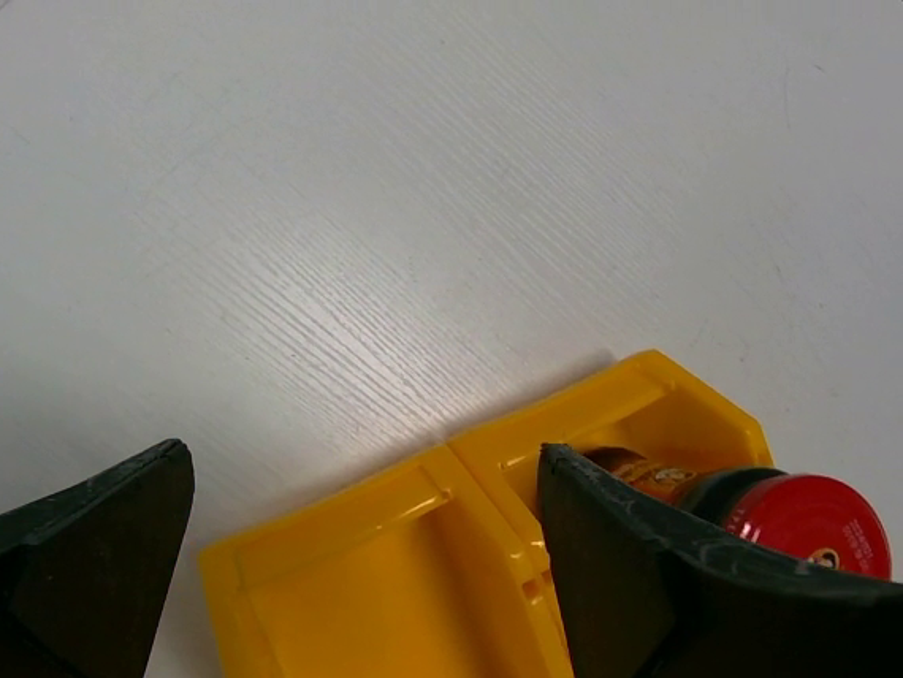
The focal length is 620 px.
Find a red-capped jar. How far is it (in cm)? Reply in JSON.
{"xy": [813, 518], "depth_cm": 20.1}
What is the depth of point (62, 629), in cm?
9.1
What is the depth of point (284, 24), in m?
0.301
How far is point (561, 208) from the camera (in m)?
0.333
